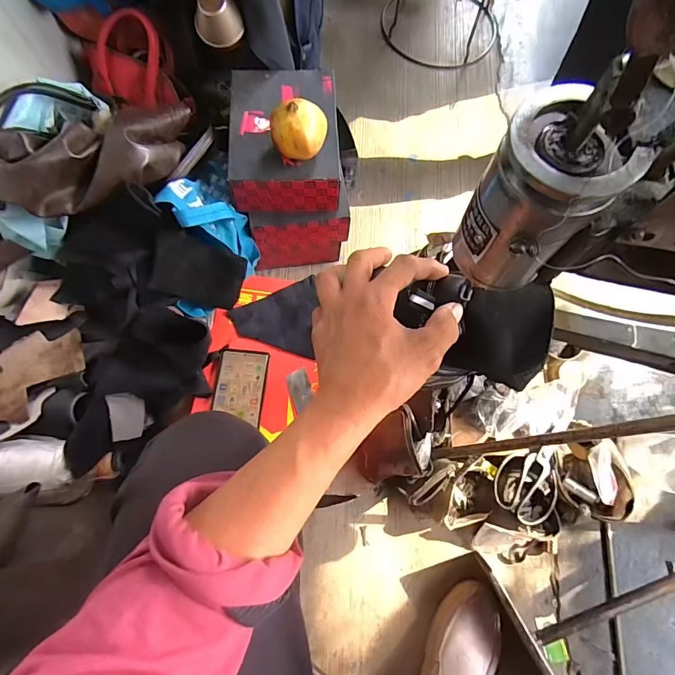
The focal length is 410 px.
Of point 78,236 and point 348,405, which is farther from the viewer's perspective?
point 78,236

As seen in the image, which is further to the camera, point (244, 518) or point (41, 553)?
point (41, 553)

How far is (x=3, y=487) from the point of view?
529mm

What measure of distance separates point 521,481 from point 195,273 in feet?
1.958

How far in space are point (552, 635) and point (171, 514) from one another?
0.653 meters

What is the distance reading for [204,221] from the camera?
0.583 metres

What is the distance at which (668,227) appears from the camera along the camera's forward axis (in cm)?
19.5

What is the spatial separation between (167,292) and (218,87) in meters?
0.480

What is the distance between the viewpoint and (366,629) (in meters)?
0.638

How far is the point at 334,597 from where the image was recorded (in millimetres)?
648

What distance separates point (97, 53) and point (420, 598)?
104.8 cm

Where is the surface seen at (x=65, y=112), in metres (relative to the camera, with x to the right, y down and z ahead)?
(-0.420, -0.348, 0.632)

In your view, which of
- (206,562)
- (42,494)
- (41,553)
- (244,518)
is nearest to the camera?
(206,562)

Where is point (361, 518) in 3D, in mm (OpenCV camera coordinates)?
(41, 308, 693)

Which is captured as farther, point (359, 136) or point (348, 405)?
point (359, 136)

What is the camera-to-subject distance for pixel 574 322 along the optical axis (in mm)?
331

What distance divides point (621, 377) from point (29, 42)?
3.814ft

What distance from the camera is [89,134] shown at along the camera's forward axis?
1.772ft

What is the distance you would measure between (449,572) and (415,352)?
547 mm

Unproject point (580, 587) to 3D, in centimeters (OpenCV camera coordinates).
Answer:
(40.0, 41.0, 67.2)

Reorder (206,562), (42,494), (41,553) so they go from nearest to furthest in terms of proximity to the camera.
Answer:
(206,562) < (41,553) < (42,494)

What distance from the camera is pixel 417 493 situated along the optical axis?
63.2 cm

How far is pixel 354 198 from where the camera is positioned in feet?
2.846
